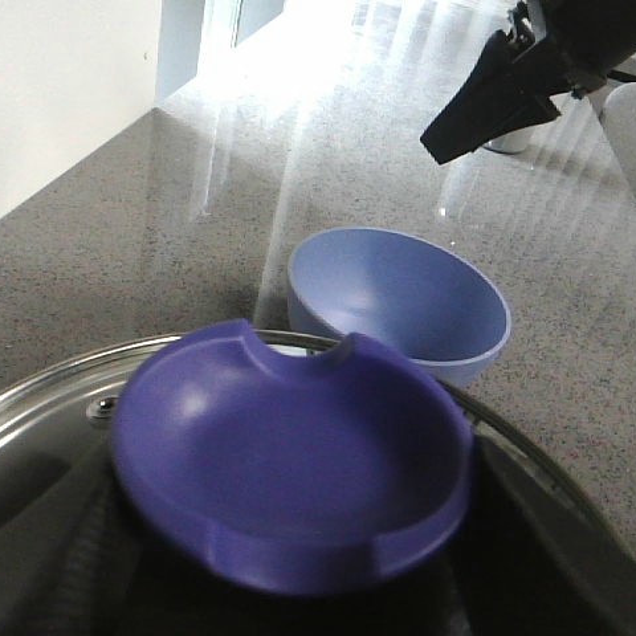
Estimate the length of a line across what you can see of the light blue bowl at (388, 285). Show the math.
Actual size ≈ 15.0 cm
Opposite edges: (289, 261), (508, 336)
Size in the image = sqrt((508 - 289)^2 + (336 - 261)^2) = 231 px
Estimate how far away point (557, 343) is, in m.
0.54
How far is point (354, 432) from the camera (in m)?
0.12
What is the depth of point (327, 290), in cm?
48.1
